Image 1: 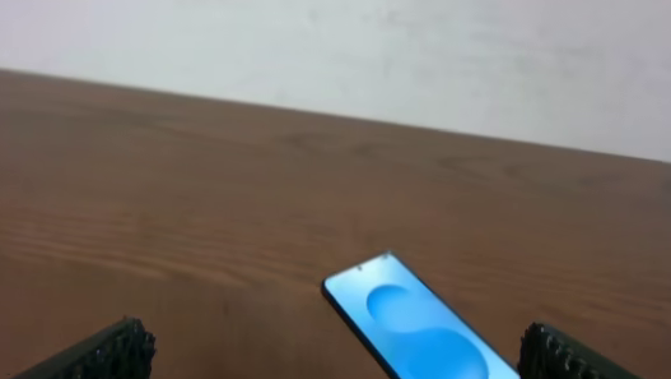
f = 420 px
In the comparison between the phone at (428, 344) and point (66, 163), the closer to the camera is the phone at (428, 344).
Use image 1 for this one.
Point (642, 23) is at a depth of 54.5 centimeters.
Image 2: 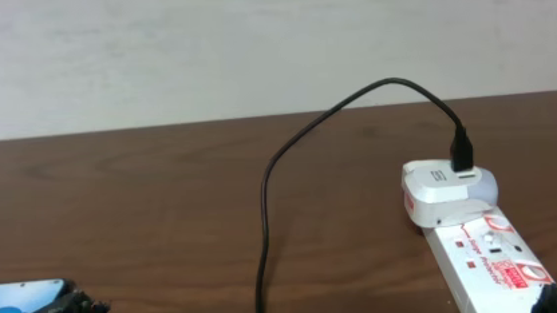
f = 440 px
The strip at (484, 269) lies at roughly 28.3 centimeters from the camera.
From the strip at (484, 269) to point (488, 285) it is 1.4 centimeters.
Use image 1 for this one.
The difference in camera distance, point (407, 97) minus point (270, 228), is 22.7 centimeters.
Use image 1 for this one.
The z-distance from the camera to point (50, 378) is 6.4 centimeters.
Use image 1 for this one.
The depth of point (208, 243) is 34.4 centimeters.
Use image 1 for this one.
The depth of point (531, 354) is 8.9 centimeters.
